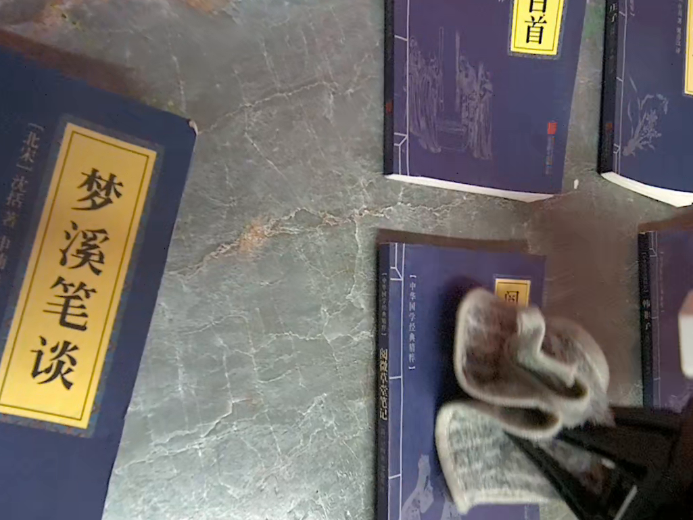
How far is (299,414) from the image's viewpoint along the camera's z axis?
22.2 centimetres

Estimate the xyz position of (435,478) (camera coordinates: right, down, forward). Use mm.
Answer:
(49, 118, 262)

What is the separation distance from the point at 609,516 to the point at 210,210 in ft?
0.842

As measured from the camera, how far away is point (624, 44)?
1.324 feet

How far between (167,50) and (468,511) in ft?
0.921

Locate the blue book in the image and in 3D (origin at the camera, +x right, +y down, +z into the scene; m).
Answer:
[408,459], at (0.033, 0.104, 0.251)

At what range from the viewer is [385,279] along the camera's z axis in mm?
251

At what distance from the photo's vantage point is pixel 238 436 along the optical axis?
0.201 m

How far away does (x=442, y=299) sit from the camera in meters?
0.273

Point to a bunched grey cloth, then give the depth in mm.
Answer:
(515, 372), 262 mm

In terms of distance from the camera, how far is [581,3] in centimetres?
31.2

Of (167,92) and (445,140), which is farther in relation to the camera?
(445,140)

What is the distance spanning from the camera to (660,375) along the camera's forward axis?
1.386 ft

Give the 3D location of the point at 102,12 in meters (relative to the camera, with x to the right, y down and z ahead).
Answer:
(-0.099, -0.093, 0.180)

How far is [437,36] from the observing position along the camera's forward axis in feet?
0.919

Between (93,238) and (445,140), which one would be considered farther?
(445,140)

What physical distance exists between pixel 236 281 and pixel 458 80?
0.177m

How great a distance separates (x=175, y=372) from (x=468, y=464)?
0.179 m
